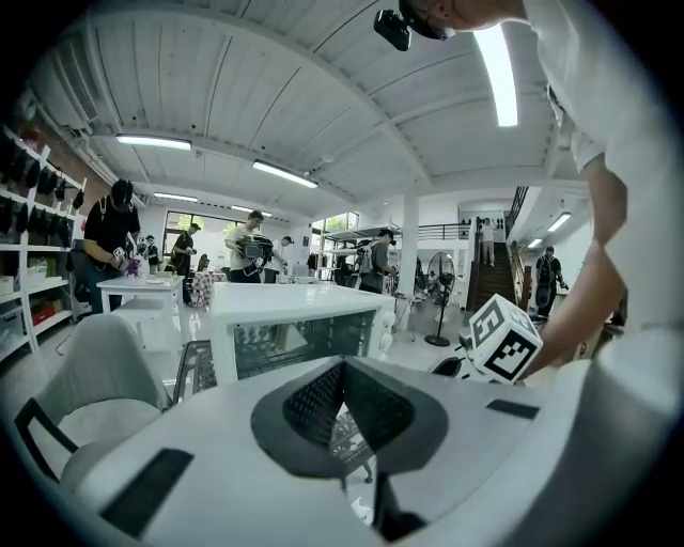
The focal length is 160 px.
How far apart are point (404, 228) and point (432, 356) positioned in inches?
95.29

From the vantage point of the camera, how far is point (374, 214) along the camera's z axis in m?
5.083

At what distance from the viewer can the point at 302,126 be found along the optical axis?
1.785 metres

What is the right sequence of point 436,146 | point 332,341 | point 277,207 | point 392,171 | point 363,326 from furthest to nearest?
point 277,207 → point 392,171 → point 436,146 → point 332,341 → point 363,326

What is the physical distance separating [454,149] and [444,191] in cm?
88.4

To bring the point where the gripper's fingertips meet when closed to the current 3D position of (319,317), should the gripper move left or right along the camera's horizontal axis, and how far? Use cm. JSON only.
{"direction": "left", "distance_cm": 4.6}

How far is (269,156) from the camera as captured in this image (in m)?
2.455

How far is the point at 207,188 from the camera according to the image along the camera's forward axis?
3.255 meters

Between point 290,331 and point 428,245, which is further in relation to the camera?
point 428,245

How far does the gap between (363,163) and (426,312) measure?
317.0 centimetres

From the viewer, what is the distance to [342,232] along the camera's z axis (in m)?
3.623

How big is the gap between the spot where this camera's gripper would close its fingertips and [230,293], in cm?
27.8

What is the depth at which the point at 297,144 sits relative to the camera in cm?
217.8

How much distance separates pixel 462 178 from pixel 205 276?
509.4 cm

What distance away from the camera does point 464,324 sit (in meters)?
2.453

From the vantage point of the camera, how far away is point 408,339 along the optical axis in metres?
2.556

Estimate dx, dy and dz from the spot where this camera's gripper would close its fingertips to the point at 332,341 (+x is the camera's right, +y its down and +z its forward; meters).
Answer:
(-0.035, 0.169, 0.410)

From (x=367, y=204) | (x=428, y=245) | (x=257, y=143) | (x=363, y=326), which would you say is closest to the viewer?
(x=363, y=326)

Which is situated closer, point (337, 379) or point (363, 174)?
point (337, 379)

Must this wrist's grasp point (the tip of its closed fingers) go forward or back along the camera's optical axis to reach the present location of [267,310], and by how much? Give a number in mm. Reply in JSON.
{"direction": "forward", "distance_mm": 102}

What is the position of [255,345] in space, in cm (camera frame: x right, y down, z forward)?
(-25.4, 21.1, 42.9)

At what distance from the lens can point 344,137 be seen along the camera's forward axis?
1.979 metres

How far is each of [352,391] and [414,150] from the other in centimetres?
300.6

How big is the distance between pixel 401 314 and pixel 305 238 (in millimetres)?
3879

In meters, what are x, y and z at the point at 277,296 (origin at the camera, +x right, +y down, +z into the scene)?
(-0.126, 0.042, 0.306)

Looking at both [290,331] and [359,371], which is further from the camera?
[290,331]

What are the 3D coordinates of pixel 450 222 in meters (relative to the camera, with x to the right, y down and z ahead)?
(4.013, -1.934, 5.113)
